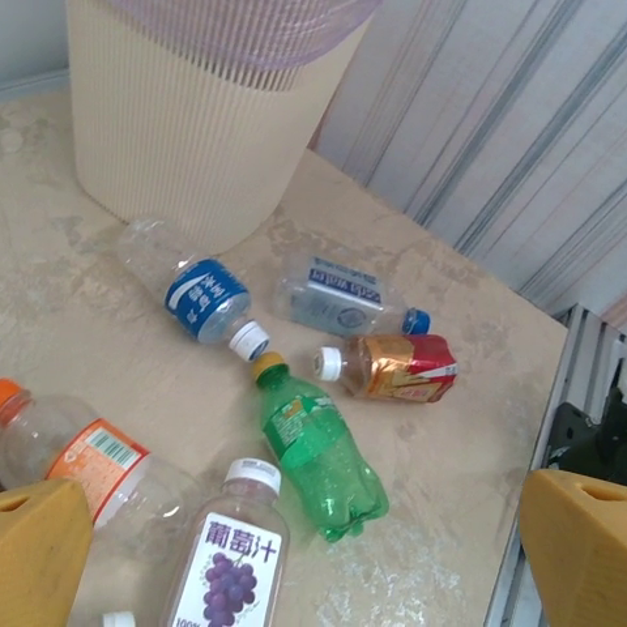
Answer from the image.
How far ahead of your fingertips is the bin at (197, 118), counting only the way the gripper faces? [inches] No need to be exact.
Roughly 15 in
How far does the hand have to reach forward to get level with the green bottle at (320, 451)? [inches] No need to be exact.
Roughly 9 in
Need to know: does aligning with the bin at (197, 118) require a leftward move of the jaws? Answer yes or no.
Yes
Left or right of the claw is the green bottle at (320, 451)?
Right
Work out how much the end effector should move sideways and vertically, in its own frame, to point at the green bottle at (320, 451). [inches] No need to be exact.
1 in right, 7 in down
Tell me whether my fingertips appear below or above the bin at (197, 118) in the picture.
Below
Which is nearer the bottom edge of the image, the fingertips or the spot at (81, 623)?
The spot at (81, 623)
